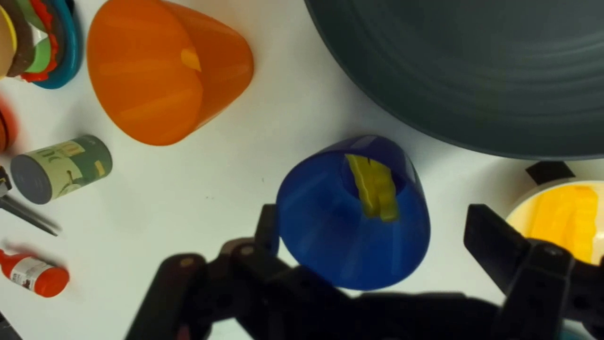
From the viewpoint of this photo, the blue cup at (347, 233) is 0.22 meters away.
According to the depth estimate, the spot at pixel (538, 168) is 0.20 meters from the camera.
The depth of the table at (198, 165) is 0.29 meters.
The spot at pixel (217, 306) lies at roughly 0.11 meters from the camera.
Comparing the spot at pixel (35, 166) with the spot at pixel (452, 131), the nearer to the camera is the spot at pixel (452, 131).
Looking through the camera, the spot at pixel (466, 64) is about 0.19 meters away.
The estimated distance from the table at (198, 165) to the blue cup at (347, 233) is 0.15 meters.
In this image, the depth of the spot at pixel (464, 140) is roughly 0.18 meters.
